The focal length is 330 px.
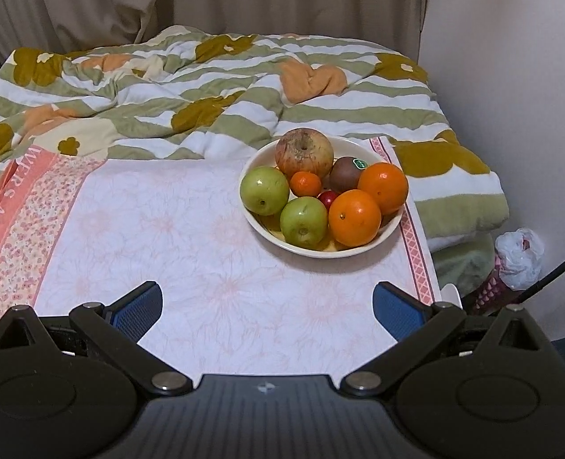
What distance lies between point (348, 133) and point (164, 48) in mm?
823

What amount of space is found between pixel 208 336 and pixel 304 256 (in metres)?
0.138

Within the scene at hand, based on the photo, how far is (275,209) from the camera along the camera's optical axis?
359mm

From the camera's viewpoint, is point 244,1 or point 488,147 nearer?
point 488,147

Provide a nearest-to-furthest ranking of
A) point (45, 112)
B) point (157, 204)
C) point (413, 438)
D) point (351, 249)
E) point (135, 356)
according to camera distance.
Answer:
1. point (413, 438)
2. point (135, 356)
3. point (351, 249)
4. point (157, 204)
5. point (45, 112)

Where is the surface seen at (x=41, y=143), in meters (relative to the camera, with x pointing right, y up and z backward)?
(-0.685, 0.235, -0.736)

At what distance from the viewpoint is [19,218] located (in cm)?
40.1

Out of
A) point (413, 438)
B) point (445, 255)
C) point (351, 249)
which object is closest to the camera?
point (413, 438)

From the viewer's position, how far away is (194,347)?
0.311m

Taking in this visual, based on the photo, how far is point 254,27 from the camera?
130.1cm

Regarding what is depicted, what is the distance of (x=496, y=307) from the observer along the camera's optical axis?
805 mm

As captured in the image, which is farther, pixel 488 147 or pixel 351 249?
pixel 488 147

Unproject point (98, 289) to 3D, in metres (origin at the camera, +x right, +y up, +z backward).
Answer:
(-0.214, -0.074, -0.342)

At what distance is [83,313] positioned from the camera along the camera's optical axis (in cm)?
8.2

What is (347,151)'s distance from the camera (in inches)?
17.79

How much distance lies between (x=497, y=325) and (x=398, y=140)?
778 millimetres

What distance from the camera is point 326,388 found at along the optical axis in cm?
5.7

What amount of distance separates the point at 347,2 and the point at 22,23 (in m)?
1.575

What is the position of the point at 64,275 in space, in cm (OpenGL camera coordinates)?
(-27.3, -6.3, -35.1)

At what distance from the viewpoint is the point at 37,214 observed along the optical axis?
40.6 cm

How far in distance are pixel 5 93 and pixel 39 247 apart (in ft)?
3.200

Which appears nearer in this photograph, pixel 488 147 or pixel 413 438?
pixel 413 438

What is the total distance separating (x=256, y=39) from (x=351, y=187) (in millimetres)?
1021
